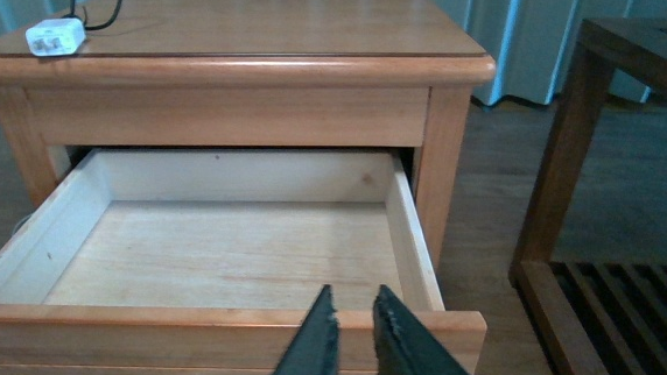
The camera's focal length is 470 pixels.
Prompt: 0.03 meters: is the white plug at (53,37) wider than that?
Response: Yes.

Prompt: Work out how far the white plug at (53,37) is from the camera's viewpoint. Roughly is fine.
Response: 39 centimeters.

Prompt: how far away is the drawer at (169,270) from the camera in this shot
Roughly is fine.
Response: 46 centimeters.

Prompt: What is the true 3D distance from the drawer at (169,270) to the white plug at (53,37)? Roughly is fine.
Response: 23 centimeters.

